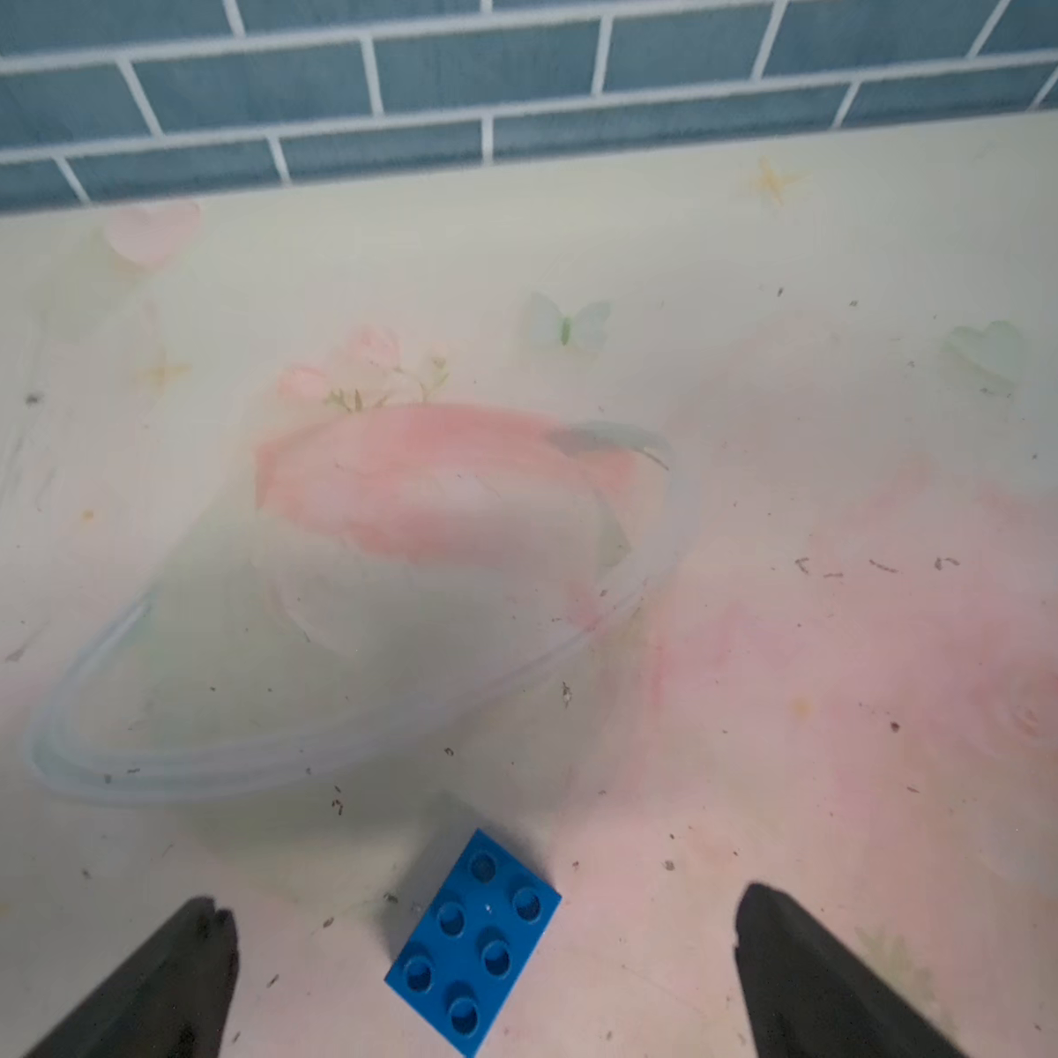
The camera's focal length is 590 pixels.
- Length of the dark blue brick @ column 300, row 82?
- 11.4cm.
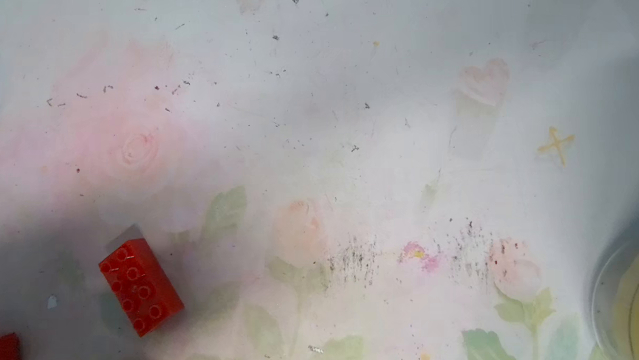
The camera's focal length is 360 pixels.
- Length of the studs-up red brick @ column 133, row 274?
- 6.3cm.
